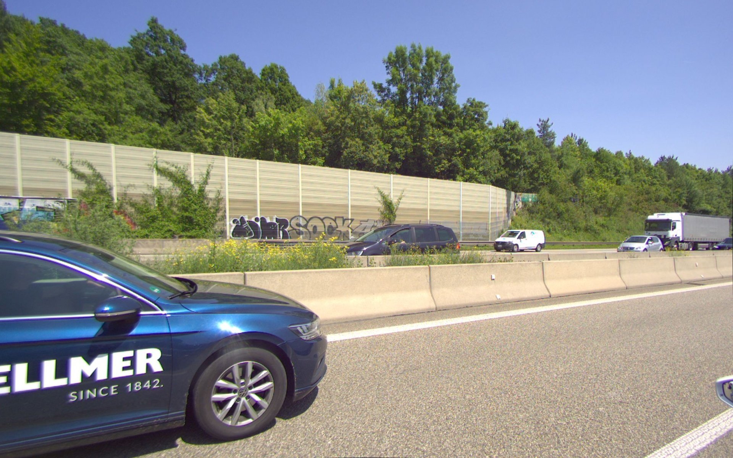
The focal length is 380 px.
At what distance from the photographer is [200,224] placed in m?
23.4

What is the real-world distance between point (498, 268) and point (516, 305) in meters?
1.06

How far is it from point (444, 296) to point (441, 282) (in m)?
0.27

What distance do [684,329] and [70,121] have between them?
36552mm

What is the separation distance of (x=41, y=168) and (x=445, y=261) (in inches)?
883

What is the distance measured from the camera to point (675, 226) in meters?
39.0

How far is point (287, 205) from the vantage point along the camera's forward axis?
26454 mm

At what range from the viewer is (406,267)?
7.08 m

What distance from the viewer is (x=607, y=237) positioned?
53444 mm

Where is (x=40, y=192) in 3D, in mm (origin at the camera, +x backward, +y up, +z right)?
(-19617, 1977, -17157)

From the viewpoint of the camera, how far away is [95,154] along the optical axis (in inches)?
813

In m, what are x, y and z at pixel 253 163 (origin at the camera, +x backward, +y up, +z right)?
(-24.99, 4.33, -7.69)

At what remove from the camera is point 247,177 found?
980 inches

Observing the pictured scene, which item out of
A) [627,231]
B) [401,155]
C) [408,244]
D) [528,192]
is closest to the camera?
[408,244]

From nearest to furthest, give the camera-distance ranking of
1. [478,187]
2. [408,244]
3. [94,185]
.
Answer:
[408,244] → [94,185] → [478,187]

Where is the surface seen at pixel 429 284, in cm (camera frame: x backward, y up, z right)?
(-735, -99, 117)

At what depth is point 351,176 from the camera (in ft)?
95.0

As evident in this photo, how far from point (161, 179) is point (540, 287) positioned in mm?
21611

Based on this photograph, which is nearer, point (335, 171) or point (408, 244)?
point (408, 244)

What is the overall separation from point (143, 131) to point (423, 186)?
82.5ft

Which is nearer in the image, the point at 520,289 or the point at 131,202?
the point at 520,289

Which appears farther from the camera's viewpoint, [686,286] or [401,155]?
[401,155]

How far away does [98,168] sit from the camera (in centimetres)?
2079
